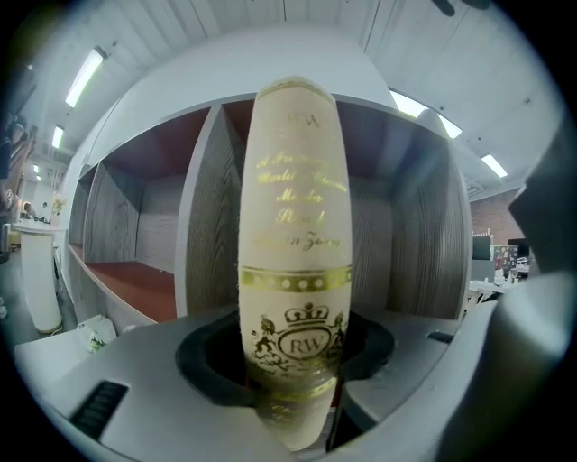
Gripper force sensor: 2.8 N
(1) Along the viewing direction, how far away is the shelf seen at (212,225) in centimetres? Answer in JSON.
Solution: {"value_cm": 11.4}
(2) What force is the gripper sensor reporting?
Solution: 2.8 N
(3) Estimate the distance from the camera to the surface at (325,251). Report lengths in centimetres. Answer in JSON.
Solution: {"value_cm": 4.7}
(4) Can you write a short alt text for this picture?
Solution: A cream item with gold print and a crowned emblem held up in front of empty grey and red shelf compartments.
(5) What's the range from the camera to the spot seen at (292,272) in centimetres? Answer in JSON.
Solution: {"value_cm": 4.5}
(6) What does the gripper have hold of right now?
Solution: A cream-colored tube with gold lettering
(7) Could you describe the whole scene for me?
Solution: A wide, fisheye view shows a pale packaged item with gold decoration held upright in front of a shelving unit with grey wood-look dividers and reddish surfaces. Behind and around it is a bright indoor space with a white ceiling and strip lights. Cluttered work areas are visible at the sides.
